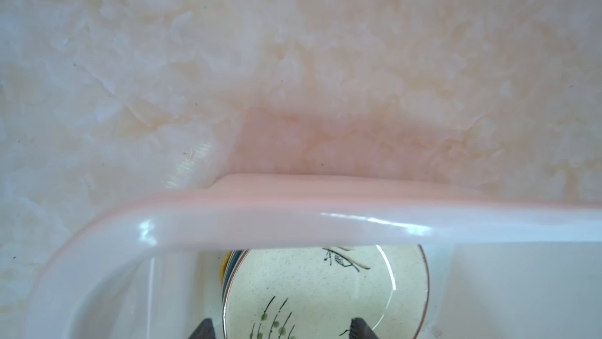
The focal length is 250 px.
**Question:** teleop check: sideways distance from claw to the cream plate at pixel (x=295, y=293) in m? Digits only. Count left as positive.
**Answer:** -0.008

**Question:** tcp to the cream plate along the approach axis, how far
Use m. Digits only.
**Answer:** 0.076

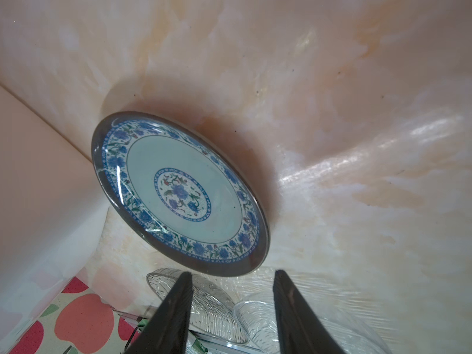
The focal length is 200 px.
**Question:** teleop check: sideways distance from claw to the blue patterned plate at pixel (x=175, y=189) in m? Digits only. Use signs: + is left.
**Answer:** +0.045

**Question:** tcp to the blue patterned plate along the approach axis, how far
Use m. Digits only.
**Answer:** 0.073

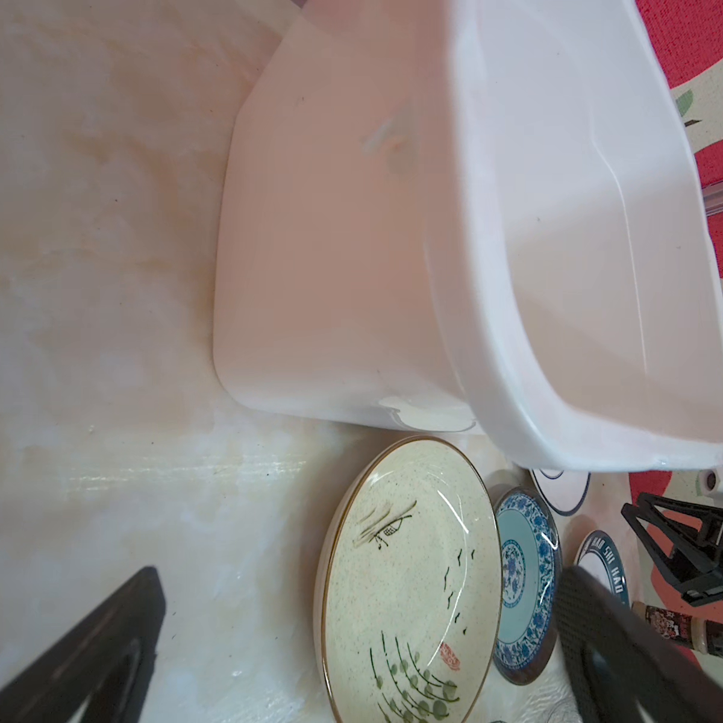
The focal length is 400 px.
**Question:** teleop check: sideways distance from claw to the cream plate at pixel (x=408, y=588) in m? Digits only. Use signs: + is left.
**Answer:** -0.032

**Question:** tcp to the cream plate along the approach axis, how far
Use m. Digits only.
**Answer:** 0.120

